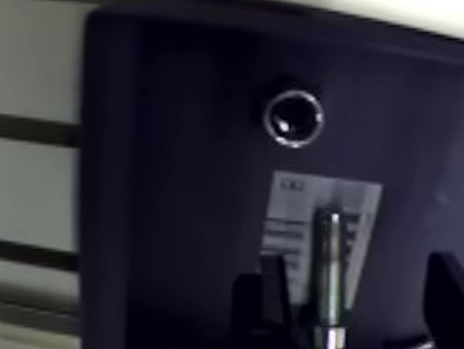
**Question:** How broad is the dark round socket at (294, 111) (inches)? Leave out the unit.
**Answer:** 0.7

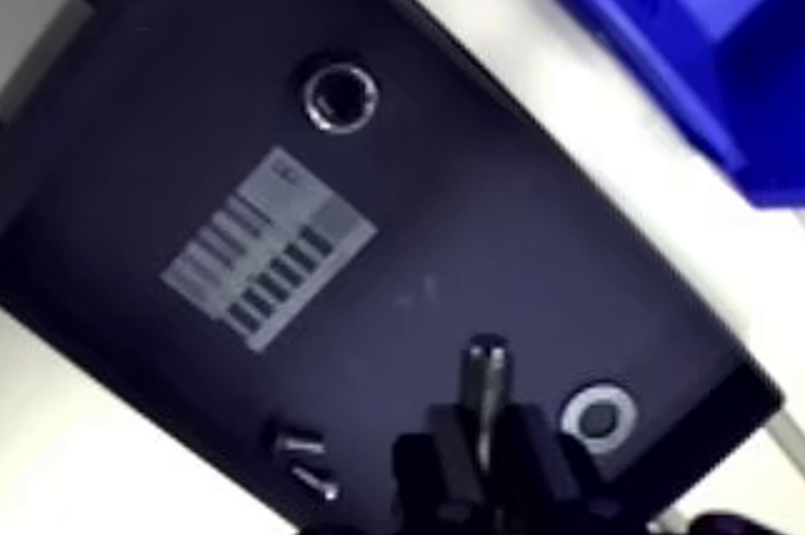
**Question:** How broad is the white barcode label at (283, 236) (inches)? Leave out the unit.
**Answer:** 1.4

